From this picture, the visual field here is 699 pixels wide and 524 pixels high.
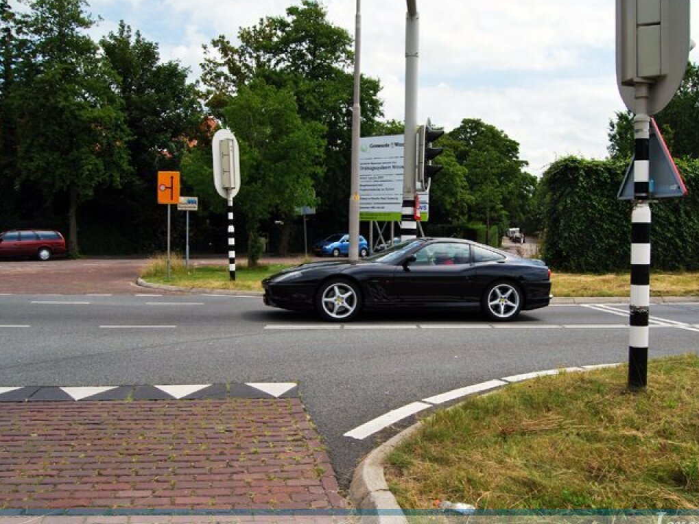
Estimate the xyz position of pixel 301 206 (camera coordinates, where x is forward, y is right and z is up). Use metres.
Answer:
(23.90, -1.73, 2.00)

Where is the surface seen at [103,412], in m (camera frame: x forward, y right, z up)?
(5.28, -1.95, -1.20)

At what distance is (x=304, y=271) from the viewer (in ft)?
34.0

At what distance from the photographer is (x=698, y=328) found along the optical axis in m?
9.95

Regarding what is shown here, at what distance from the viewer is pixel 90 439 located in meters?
4.62

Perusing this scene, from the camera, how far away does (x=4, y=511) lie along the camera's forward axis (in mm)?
3484

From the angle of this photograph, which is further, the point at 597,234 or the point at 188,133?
the point at 188,133

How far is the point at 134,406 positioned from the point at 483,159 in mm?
55670

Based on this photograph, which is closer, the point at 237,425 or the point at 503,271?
the point at 237,425

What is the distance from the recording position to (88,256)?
1491 inches

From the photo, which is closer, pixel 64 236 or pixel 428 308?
pixel 428 308

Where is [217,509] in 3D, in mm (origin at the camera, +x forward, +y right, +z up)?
(3480, -693, -1304)

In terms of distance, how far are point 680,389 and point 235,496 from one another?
141 inches

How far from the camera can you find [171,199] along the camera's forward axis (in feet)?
63.4

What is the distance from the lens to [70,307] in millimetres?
12264

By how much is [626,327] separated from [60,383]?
26.1 feet

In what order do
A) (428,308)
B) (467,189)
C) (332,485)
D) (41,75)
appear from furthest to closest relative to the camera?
(467,189) → (41,75) → (428,308) → (332,485)

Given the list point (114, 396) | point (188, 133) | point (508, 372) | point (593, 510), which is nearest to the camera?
point (593, 510)

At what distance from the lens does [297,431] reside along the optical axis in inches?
189

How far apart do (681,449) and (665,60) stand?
9.37 feet

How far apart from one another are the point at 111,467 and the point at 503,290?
7748 mm

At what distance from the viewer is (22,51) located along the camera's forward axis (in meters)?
35.6

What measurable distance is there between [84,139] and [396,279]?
29.7 m
